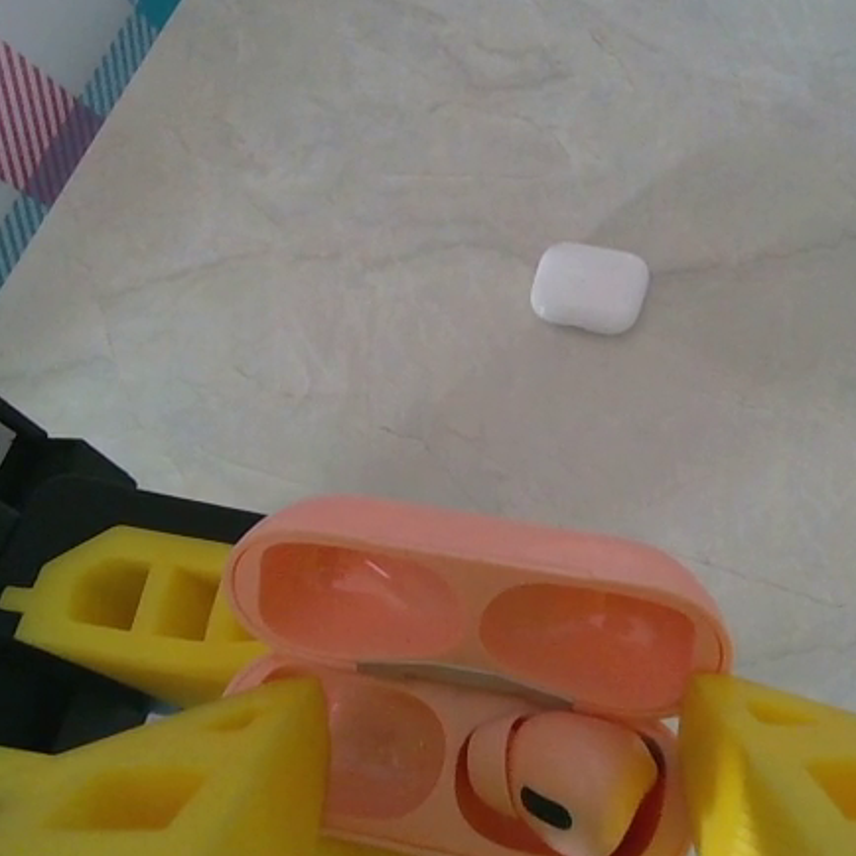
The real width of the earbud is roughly 1.3 cm.
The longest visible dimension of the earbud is 2.0 cm.
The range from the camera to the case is 9.4 cm.
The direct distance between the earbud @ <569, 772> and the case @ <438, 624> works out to 2.2 cm.
